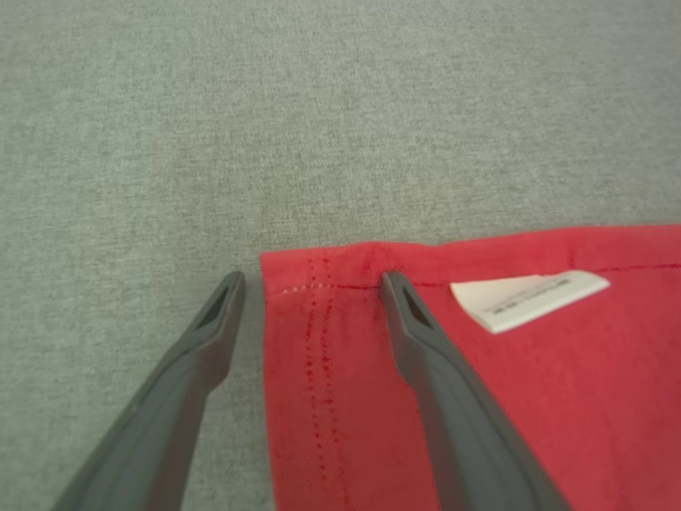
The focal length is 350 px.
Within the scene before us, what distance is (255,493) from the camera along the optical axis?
8.2 centimetres

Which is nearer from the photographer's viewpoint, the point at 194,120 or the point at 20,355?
the point at 20,355

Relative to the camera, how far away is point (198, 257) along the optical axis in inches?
3.77

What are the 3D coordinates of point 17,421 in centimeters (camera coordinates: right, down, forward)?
(-8.4, 4.4, 8.1)

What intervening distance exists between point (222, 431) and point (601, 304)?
0.114 meters

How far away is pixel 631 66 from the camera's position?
0.431ft

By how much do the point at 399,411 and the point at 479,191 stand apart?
0.067m

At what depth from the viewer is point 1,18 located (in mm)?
122

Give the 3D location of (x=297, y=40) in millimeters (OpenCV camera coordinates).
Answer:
(-16, -79, 123)

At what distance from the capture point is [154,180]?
102 millimetres

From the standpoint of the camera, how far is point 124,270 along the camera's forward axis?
9.3 centimetres

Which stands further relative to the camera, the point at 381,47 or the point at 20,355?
the point at 381,47

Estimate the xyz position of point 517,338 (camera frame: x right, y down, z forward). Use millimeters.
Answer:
(50, 23, 103)

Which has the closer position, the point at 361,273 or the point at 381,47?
the point at 361,273

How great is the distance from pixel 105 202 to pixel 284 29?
9.0 centimetres

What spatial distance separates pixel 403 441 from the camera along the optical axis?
91 mm

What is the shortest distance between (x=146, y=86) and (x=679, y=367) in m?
0.190

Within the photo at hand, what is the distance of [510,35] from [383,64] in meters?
0.052

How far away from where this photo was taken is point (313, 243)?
10.0cm

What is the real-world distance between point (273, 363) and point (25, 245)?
8.3 cm

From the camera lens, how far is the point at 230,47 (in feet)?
0.394
